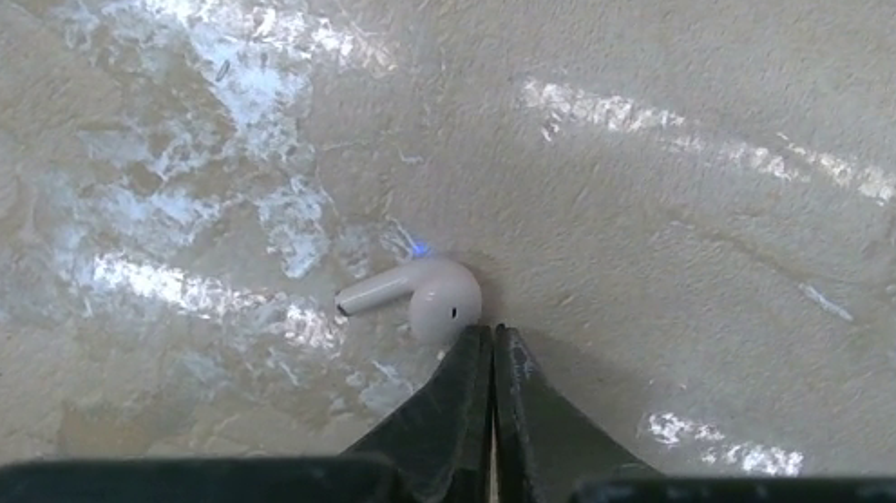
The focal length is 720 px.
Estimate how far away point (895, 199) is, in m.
0.144
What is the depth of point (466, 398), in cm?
10.0
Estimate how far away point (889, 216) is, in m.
0.145
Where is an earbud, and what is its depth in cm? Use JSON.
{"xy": [446, 292], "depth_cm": 14.8}
